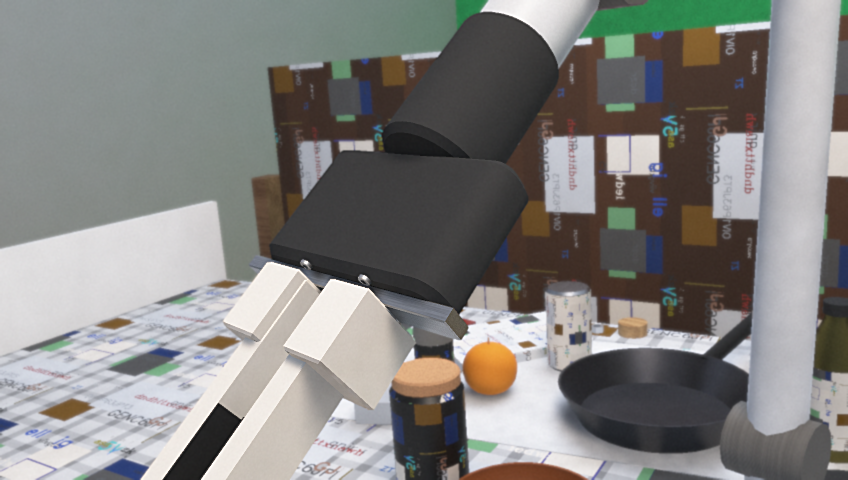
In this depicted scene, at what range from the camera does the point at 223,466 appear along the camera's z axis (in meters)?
0.231

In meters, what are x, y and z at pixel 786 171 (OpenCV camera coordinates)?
(0.250, -0.047, 0.511)

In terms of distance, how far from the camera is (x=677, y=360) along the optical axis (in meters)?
1.015

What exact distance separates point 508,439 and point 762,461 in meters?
0.392

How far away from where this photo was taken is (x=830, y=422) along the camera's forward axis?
2.592 ft

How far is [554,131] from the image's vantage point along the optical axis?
1522 mm

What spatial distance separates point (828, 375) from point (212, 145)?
377.0 centimetres

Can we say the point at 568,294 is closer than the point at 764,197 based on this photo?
No

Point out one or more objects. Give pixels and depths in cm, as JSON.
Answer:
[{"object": "jar", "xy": [429, 421], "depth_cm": 72.8}, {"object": "can", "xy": [568, 323], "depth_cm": 106.3}]

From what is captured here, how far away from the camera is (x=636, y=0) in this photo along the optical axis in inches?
13.12

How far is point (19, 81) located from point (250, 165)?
49.48 inches

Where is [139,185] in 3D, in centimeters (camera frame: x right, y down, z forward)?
(-149.0, -28.5, 388.1)

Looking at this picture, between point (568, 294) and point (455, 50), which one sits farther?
point (568, 294)

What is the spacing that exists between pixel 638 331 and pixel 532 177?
1.573 ft

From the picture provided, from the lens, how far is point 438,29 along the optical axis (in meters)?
5.142

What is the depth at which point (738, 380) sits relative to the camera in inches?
36.91

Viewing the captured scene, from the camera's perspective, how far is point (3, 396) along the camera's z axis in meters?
1.145

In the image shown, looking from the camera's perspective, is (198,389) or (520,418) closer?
(520,418)
